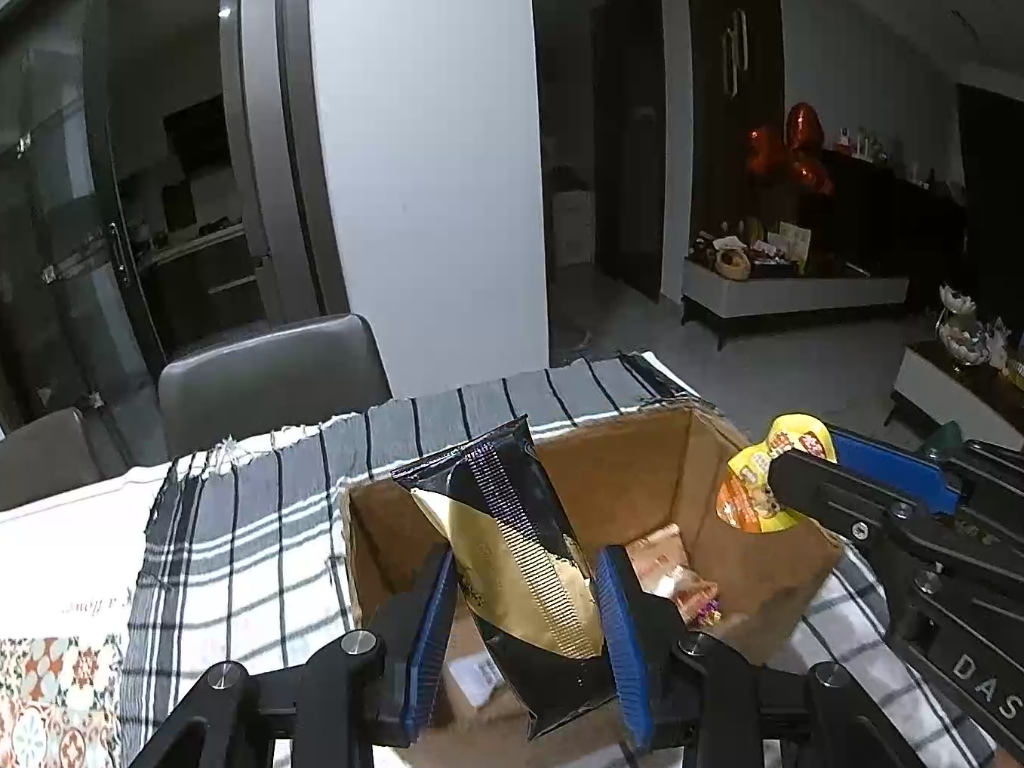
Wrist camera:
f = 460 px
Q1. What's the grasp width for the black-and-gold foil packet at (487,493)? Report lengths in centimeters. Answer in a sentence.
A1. The span of the black-and-gold foil packet at (487,493) from edge to edge is 3.3 centimeters.

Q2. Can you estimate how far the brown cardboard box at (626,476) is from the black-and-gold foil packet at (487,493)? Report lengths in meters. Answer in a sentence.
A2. The brown cardboard box at (626,476) lies at a distance from the black-and-gold foil packet at (487,493) of about 0.209 meters.

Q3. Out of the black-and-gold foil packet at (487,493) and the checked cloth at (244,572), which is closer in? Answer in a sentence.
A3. In the depth comparison of the black-and-gold foil packet at (487,493) and the checked cloth at (244,572), the closer one is the black-and-gold foil packet.

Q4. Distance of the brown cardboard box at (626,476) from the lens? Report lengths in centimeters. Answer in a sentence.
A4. The camera is separated from the brown cardboard box at (626,476) by 31.4 centimeters.

